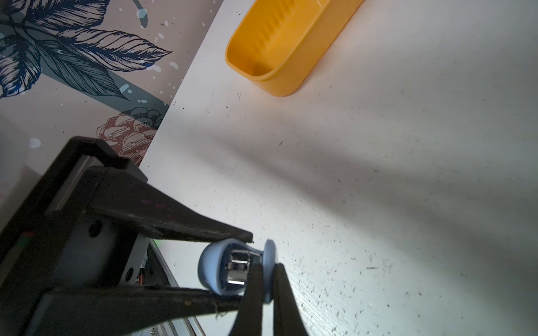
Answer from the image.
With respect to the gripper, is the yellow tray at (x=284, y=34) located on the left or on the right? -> Right.
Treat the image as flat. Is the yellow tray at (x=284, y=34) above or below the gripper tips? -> Above.
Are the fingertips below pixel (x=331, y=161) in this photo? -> Yes.
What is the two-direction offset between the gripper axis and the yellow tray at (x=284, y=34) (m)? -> Right: 0.038 metres, up: 0.135 metres.
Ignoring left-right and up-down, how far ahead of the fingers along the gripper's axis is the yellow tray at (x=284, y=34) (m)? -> 0.379 metres.
